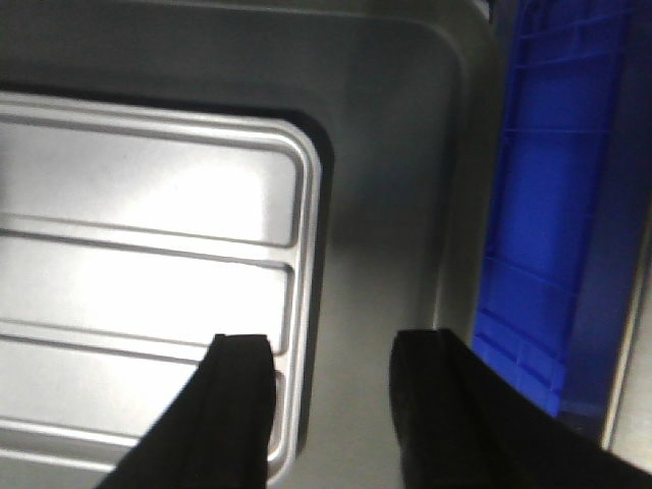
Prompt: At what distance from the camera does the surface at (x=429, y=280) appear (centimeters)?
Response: 18.7 centimeters

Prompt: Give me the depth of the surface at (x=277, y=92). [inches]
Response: 7.0 inches

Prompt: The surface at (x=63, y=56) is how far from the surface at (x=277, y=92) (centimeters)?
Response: 7.6 centimeters

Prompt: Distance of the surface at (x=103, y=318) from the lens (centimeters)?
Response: 19.2 centimeters

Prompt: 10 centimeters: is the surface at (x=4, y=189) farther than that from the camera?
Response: yes

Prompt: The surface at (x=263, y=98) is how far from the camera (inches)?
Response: 7.0 inches

